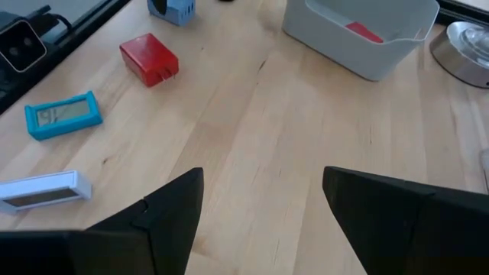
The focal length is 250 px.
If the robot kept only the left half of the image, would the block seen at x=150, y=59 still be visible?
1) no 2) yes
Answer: 2) yes
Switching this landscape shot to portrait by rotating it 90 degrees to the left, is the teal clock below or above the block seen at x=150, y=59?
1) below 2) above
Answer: 1) below
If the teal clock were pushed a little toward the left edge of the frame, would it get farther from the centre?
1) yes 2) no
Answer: 1) yes
